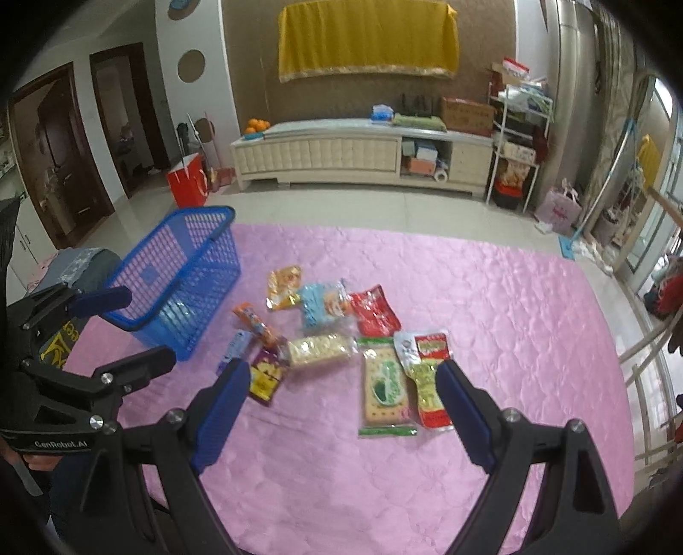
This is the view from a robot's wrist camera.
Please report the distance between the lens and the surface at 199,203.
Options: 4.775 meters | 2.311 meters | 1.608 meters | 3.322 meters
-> 1.608 meters
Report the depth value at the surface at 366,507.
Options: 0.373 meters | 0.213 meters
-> 0.213 meters
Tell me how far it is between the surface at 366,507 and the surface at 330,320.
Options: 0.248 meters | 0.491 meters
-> 0.248 meters
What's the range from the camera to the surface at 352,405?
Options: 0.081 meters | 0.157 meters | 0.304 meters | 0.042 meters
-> 0.304 meters
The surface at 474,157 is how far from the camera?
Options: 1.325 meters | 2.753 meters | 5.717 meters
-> 1.325 meters
